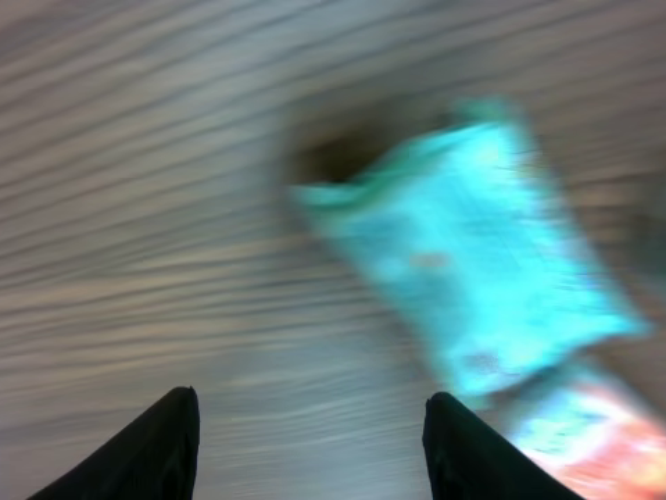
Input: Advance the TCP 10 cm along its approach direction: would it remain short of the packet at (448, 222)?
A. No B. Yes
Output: A
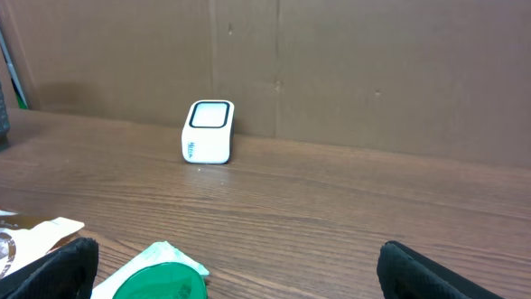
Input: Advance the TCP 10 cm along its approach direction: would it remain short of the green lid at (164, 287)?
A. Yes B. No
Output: B
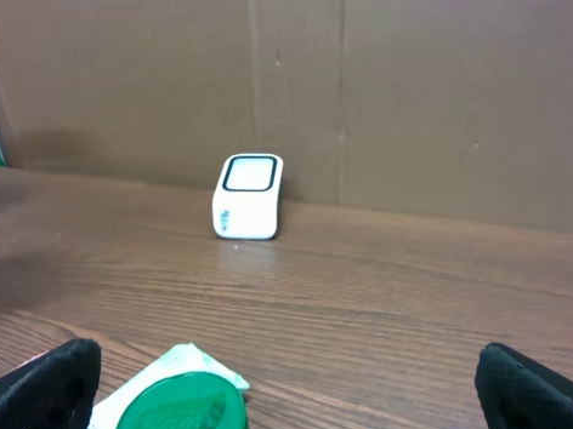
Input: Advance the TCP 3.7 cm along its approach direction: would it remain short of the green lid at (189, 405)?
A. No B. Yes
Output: B
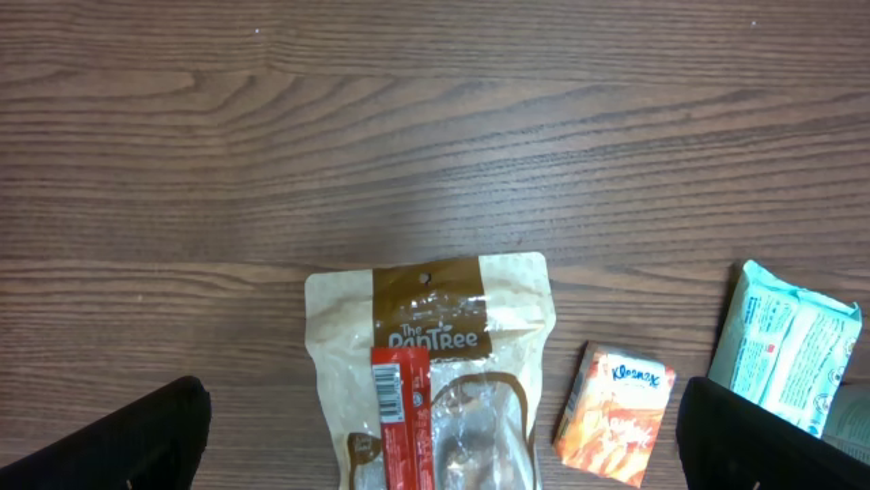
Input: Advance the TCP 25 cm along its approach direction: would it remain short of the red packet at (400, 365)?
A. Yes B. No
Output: B
